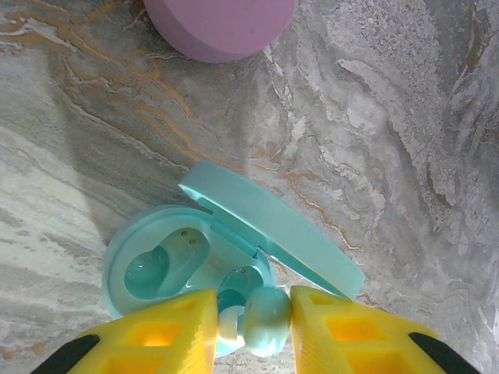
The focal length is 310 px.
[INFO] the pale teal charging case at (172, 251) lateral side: left
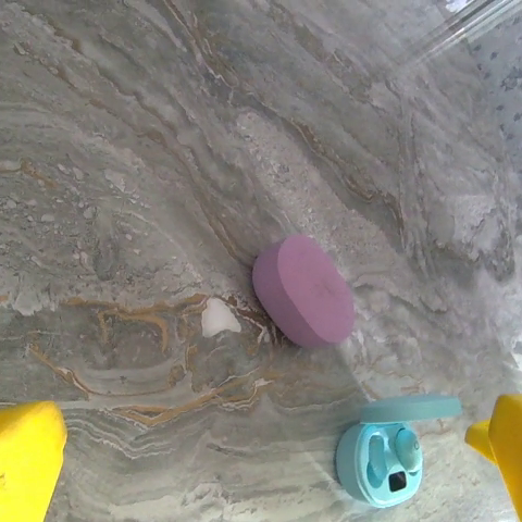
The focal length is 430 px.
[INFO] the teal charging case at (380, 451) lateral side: right
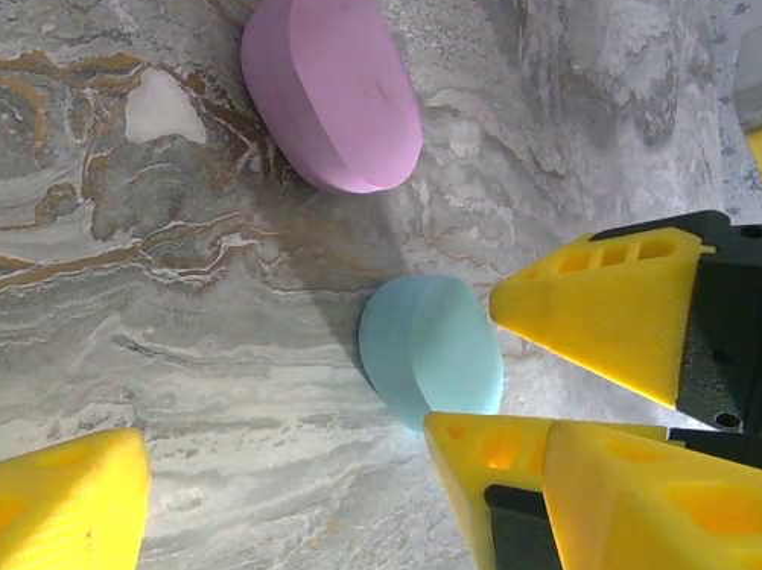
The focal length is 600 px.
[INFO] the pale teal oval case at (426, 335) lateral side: right
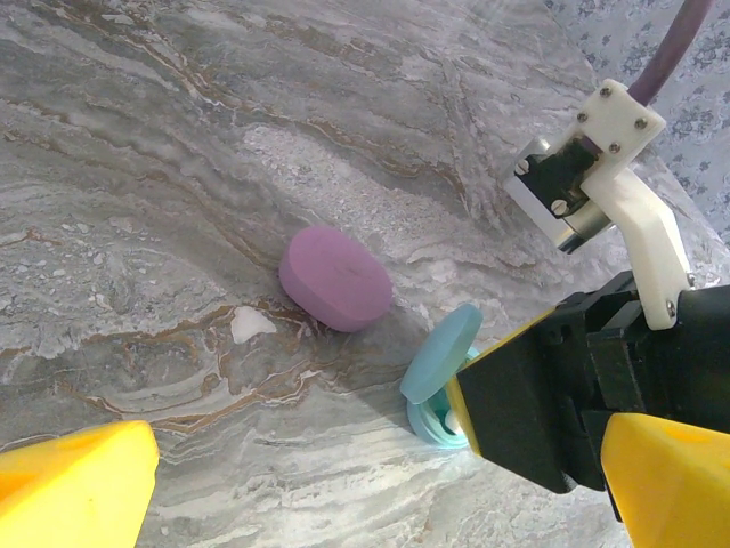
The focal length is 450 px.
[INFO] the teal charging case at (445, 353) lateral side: right
